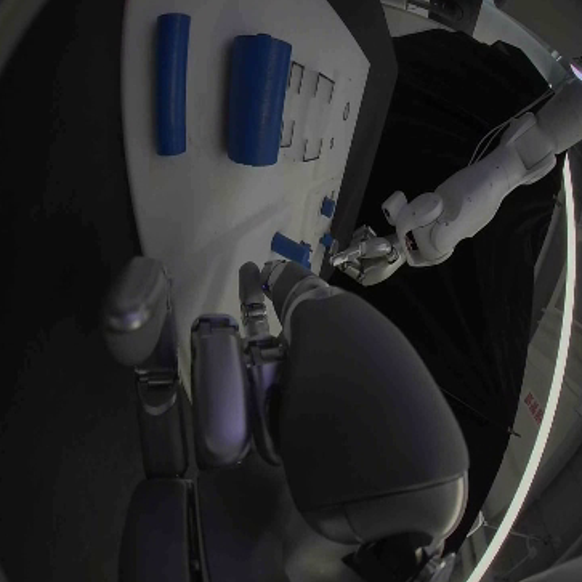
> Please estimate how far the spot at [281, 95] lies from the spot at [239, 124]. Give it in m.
0.03 m
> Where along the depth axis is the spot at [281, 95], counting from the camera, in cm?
11 cm
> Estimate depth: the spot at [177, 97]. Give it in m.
0.08 m
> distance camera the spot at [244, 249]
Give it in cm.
17 cm
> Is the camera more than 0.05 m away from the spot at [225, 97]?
Yep
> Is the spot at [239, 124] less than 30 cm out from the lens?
Yep
